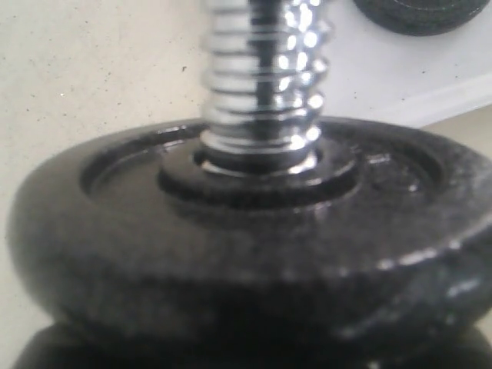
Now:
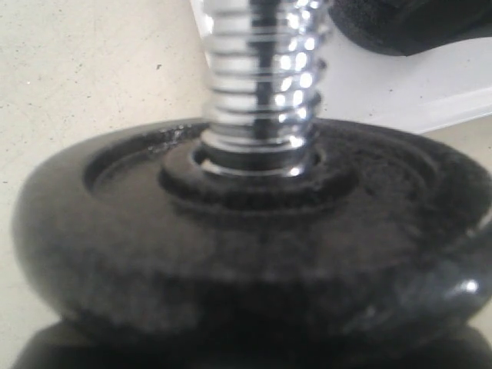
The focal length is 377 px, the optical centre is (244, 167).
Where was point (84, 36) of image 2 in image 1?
[111, 45]
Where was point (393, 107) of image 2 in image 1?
[428, 89]
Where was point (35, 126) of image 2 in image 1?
[71, 136]
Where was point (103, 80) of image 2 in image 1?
[131, 86]
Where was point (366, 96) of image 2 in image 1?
[397, 80]
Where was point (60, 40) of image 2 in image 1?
[88, 51]
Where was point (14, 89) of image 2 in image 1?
[49, 102]
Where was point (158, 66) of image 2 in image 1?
[184, 68]
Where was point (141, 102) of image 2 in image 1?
[169, 105]
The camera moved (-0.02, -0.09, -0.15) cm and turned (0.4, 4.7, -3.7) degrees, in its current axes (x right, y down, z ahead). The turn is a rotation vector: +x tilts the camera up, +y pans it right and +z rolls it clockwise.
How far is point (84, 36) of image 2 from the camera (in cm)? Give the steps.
In image 1: (111, 45)
Lens distortion: small
With the camera's turn undone = (111, 45) rotated by (-0.4, -4.7, 3.7) degrees = (84, 34)
Disparity in y = 34 - 36 = -2 px, too small to triangulate
Depth by eye ≈ 24.6 cm
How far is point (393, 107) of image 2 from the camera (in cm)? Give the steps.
In image 1: (428, 89)
Lens distortion: small
With the camera's turn undone = (428, 89) rotated by (-0.4, -4.7, 3.7) degrees = (395, 105)
Disparity in x = 395 - 393 = 2 px, too small to triangulate
Depth by eye ≈ 24.8 cm
